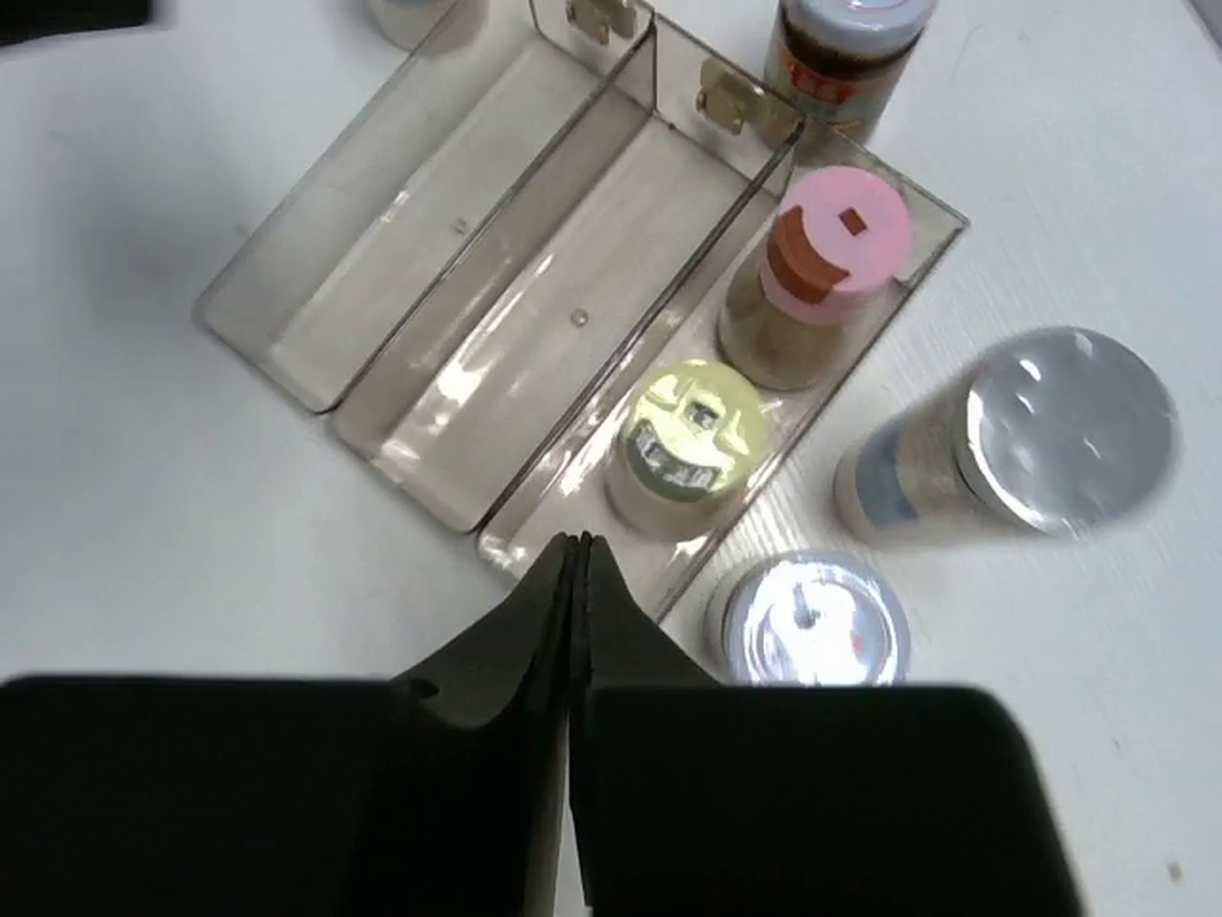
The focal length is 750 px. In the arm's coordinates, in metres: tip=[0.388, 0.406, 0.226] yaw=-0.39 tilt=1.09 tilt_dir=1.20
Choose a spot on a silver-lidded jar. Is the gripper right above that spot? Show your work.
Silver-lidded jar: at (1054, 438)
Going straight down, the gripper lands at: (611, 591)
Error right in the image ~ 0.125 m
Error up in the image ~ 0.037 m
Image right, in the arm's axes = (cos(yaw), sin(yaw)) = (cos(-0.39), sin(-0.39)) = (0.925, -0.380)
Image up, in the arm's axes = (-sin(yaw), cos(yaw)) = (0.380, 0.925)
Move = error right * image right + error up * image up = 0.125 * (0.925, -0.380) + 0.037 * (0.380, 0.925) = (0.130, -0.013) m
New position = tip + move = (0.388, 0.406) + (0.130, -0.013) = (0.518, 0.393) m
Length of the move = sqrt(0.130**2 + (-0.013)**2) = 0.131 m
Lined up (within 0.02 m)? 0.131 >= 0.02, so no
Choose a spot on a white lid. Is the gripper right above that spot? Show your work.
White lid: at (854, 27)
Going straight down, the gripper lands at: (611, 591)
Error right in the image ~ 0.094 m
Error up in the image ~ 0.211 m
Image right, in the arm's axes = (cos(yaw), sin(yaw)) = (cos(-0.39), sin(-0.39)) = (0.925, -0.380)
Image up, in the arm's axes = (-sin(yaw), cos(yaw)) = (0.380, 0.925)
Move = error right * image right + error up * image up = 0.094 * (0.925, -0.380) + 0.211 * (0.380, 0.925) = (0.167, 0.159) m
New position = tip + move = (0.388, 0.406) + (0.167, 0.159) = (0.555, 0.565) m
Length of the move = sqrt(0.167**2 + 0.159**2) = 0.231 m
Lined up (within 0.02 m)? 0.231 >= 0.02, so no
